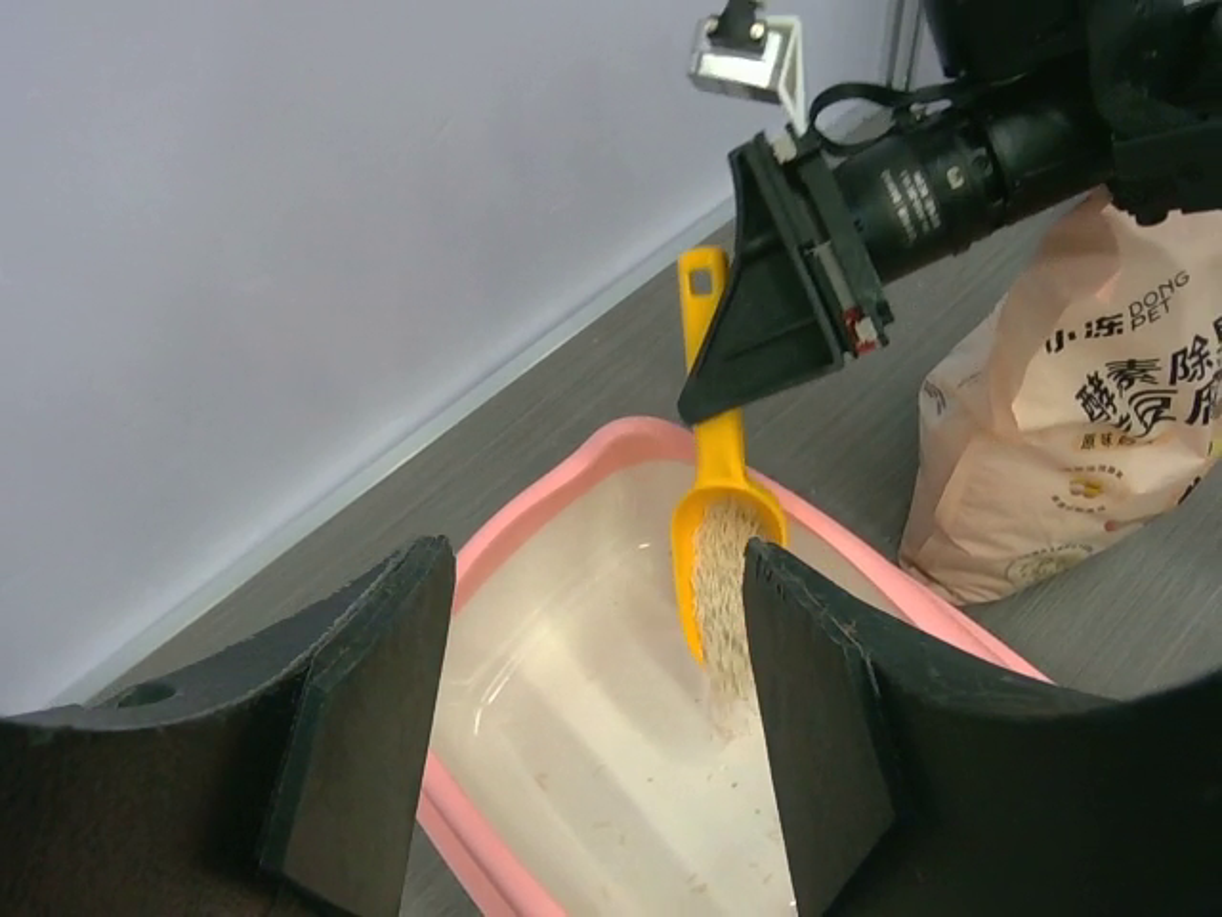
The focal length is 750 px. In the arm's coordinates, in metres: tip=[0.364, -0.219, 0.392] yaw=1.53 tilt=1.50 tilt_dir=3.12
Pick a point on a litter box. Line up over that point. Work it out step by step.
Litter box: at (583, 791)
Where the gripper would land: (719, 849)
Gap right in the picture ≈ -0.083 m
Gap up in the picture ≈ 0.037 m
Picture right, in the arm's axes = (cos(yaw), sin(yaw)) = (cos(1.53), sin(1.53)) = (0.041, 0.999)
Picture up, in the arm's axes = (-sin(yaw), cos(yaw)) = (-0.999, 0.041)
Move = gap right × picture right + gap up × picture up = -0.083 × (0.041, 0.999) + 0.037 × (-0.999, 0.041) = (-0.040, -0.081) m
Target = tip + move = (0.364, -0.219) + (-0.040, -0.081) = (0.324, -0.300) m
Distance to move = √((-0.040)² + (-0.081)²) = 0.090 m
Lined up already (within 0.02 m)? 0.090 ≥ 0.02, so no
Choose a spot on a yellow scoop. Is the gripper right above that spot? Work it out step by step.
Yellow scoop: at (722, 478)
Where the gripper would land: (719, 849)
Gap right in the picture ≈ 0.027 m
Gap up in the picture ≈ 0.134 m
Picture right, in the arm's axes = (cos(yaw), sin(yaw)) = (cos(1.53), sin(1.53)) = (0.041, 0.999)
Picture up, in the arm's axes = (-sin(yaw), cos(yaw)) = (-0.999, 0.041)
Move = gap right × picture right + gap up × picture up = 0.027 × (0.041, 0.999) + 0.134 × (-0.999, 0.041) = (-0.133, 0.032) m
Target = tip + move = (0.364, -0.219) + (-0.133, 0.032) = (0.231, -0.187) m
Distance to move = √((-0.133)² + 0.032²) = 0.137 m
Lined up (within 0.02 m)? 0.137 ≥ 0.02, so no
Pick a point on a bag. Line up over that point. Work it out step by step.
Bag: at (1066, 415)
Where the gripper would land: (719, 849)
Gap right in the picture ≈ 0.191 m
Gap up in the picture ≈ 0.150 m
Picture right, in the arm's axes = (cos(yaw), sin(yaw)) = (cos(1.53), sin(1.53)) = (0.041, 0.999)
Picture up, in the arm's axes = (-sin(yaw), cos(yaw)) = (-0.999, 0.041)
Move = gap right × picture right + gap up × picture up = 0.191 × (0.041, 0.999) + 0.150 × (-0.999, 0.041) = (-0.142, 0.197) m
Target = tip + move = (0.364, -0.219) + (-0.142, 0.197) = (0.222, -0.022) m
Distance to move = √((-0.142)² + 0.197²) = 0.243 m
Lined up already (within 0.02 m)? 0.243 ≥ 0.02, so no
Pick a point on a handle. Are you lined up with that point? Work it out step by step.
Handle: at (701, 266)
Where the gripper would land: (719, 849)
Gap right in the picture ≈ 0.028 m, ignoring height (the point only appears left of the landing spot because of the viewpoint)
Gap up in the picture ≈ 0.199 m
Picture right, in the arm's axes = (cos(yaw), sin(yaw)) = (cos(1.53), sin(1.53)) = (0.041, 0.999)
Picture up, in the arm's axes = (-sin(yaw), cos(yaw)) = (-0.999, 0.041)
Move = gap right × picture right + gap up × picture up = 0.028 × (0.041, 0.999) + 0.199 × (-0.999, 0.041) = (-0.198, 0.036) m
Target = tip + move = (0.364, -0.219) + (-0.198, 0.036) = (0.166, -0.183) m
Distance to move = √((-0.198)² + 0.036²) = 0.201 m
Lined up (within 0.02 m)? 0.201 ≥ 0.02, so no
